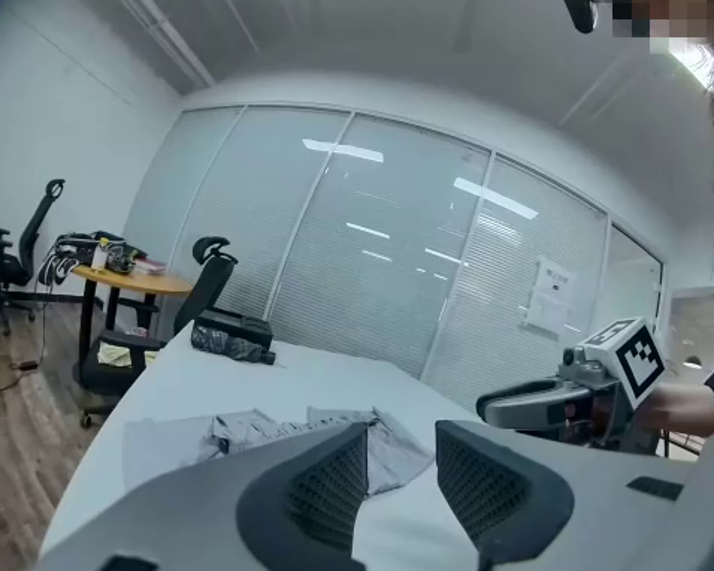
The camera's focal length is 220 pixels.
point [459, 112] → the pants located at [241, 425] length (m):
2.17
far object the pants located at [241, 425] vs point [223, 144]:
point [223, 144]
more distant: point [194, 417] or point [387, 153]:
point [387, 153]
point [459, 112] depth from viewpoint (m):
1.45
